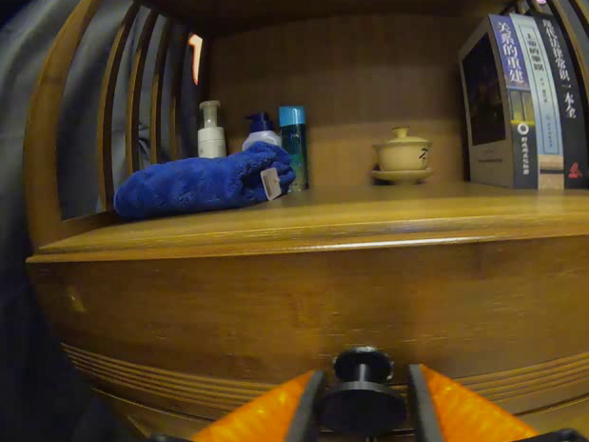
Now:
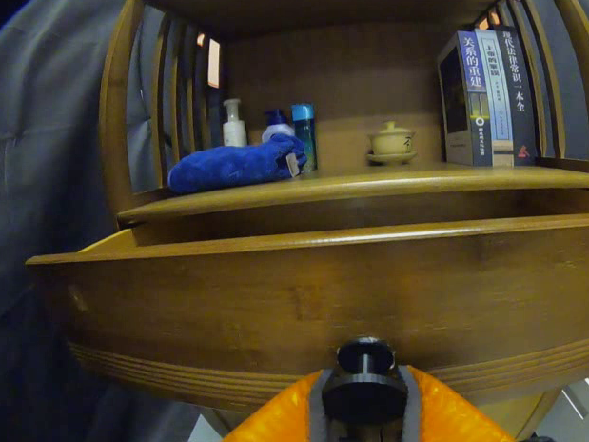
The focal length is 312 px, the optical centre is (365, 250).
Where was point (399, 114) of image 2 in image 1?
[411, 120]
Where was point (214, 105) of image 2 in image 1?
[188, 108]
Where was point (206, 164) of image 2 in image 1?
[155, 181]
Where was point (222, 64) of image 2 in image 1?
[203, 61]
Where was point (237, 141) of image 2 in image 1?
[213, 151]
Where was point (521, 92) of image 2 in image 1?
[571, 94]
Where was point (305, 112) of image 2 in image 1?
[295, 117]
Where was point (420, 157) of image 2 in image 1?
[437, 175]
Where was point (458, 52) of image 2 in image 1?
[490, 41]
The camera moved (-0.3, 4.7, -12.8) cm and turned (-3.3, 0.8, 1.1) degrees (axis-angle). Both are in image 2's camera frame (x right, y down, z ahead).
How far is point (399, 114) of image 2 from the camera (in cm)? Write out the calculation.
Same point in image 1: (411, 120)
Lens distortion: too large to triangulate
Depth by eye ≈ 62.0 cm
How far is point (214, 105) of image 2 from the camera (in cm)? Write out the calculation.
Same point in image 1: (188, 108)
Lens distortion: too large to triangulate
Depth by eye ≈ 53.2 cm
